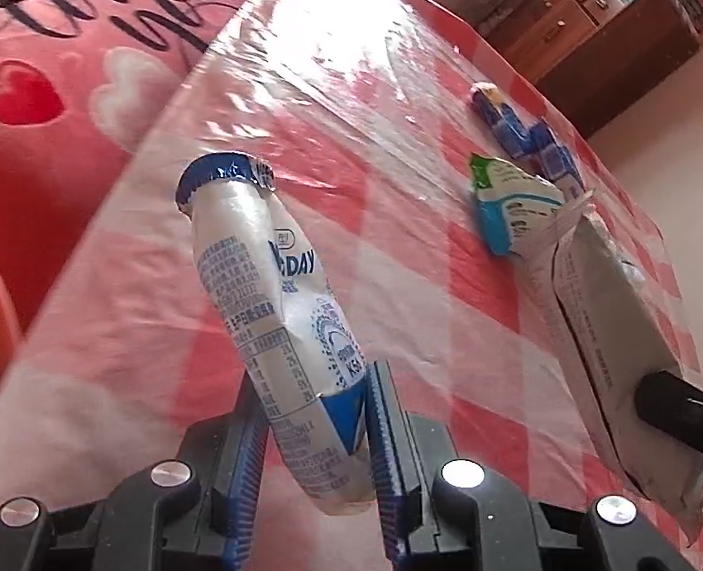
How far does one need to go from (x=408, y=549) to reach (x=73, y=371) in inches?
3.97

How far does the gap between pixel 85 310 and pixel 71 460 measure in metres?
0.046

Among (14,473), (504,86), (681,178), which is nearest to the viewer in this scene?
(14,473)

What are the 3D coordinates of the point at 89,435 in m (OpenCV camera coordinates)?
(-0.068, 0.041, 0.117)

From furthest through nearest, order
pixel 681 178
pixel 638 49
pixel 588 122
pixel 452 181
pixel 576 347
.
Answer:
pixel 588 122
pixel 638 49
pixel 681 178
pixel 452 181
pixel 576 347

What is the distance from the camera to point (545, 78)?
1562mm

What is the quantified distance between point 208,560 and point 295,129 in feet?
0.675

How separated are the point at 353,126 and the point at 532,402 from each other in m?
0.178

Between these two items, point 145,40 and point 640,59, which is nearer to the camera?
point 145,40

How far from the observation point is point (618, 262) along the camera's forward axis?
151mm

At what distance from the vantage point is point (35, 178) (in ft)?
0.736

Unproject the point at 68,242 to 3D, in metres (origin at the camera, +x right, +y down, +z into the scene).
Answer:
(-0.145, -0.020, 0.230)

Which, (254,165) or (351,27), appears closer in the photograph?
(254,165)

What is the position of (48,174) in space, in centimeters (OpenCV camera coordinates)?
(-16.0, -5.7, 22.9)

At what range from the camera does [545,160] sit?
0.413 meters

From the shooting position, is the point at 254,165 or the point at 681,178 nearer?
the point at 254,165

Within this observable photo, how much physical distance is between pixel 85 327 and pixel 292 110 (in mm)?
156

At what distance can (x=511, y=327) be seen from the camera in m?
0.273

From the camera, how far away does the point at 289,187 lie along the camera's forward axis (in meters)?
0.213

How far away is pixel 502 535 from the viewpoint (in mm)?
66

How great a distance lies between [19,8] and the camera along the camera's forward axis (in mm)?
267

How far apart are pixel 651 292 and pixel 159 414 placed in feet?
1.801

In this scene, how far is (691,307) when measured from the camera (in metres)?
0.999
